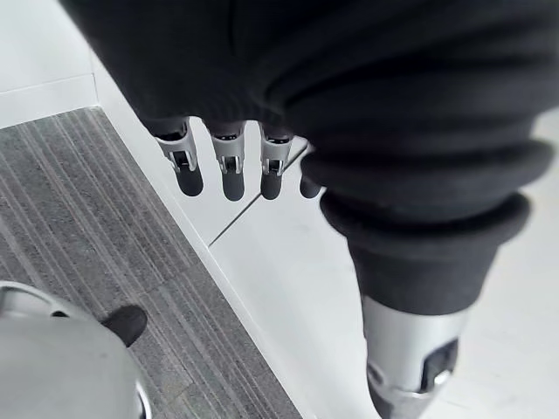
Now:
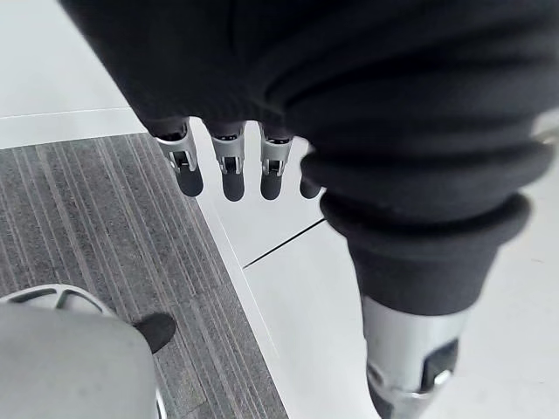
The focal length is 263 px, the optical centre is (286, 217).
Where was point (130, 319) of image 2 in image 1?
[95, 317]
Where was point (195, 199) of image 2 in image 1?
[147, 180]
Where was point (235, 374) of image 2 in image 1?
[219, 351]
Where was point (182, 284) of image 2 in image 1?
[146, 272]
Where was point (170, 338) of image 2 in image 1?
[143, 329]
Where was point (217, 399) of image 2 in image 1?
[203, 379]
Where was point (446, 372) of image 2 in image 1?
on the gripper
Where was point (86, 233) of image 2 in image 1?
[26, 234]
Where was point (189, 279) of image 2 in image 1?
[154, 266]
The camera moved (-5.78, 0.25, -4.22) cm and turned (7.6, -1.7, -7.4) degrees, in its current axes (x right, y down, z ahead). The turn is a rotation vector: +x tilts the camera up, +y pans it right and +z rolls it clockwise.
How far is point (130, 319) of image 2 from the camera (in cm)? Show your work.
In image 1: (95, 317)
Lens distortion: small
With the camera's turn undone = (95, 317) rotated by (-7.6, 1.7, 7.4) degrees = (83, 330)
Parallax in x = 83 - 130 = -47 px
Pixels from centre = 83 - 286 = -203 px
Depth = (focal length · move right - pixels from centre · move ahead) / parallax = (263 · (-5.78) - (-203) · (-4.22)) / (-47) = (-1520.14 - 856.66) / (-47) = -2376.8 / (-47) = 50.6 cm
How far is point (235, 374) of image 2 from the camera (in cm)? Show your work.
In image 1: (219, 351)
Lens distortion: small
With the camera's turn undone = (219, 351) rotated by (-7.6, 1.7, 7.4) degrees = (202, 387)
Parallax in x = 202 - 235 = -33 px
Pixels from centre = 202 - 286 = -84 px
Depth = (focal length · move right - pixels from centre · move ahead) / parallax = (263 · (-5.78) - (-84) · (-4.22)) / (-33) = (-1520.14 - 354.48) / (-33) = -1874.62 / (-33) = 56.8 cm
